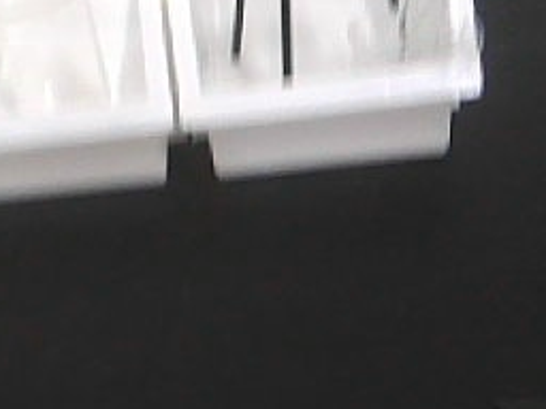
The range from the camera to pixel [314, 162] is 60.0 centimeters.
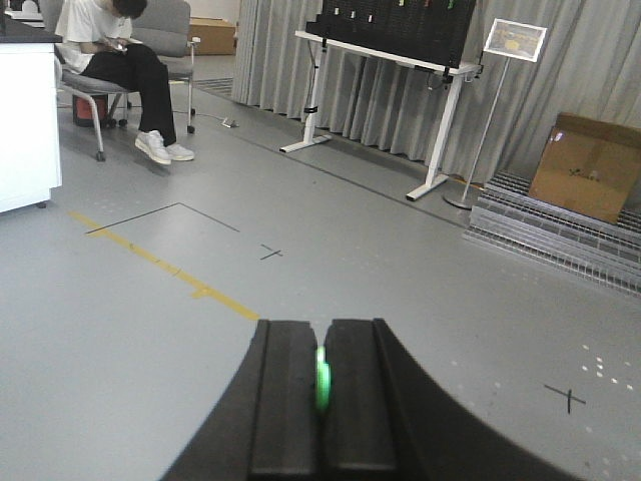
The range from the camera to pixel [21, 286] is 177.6 centimeters.
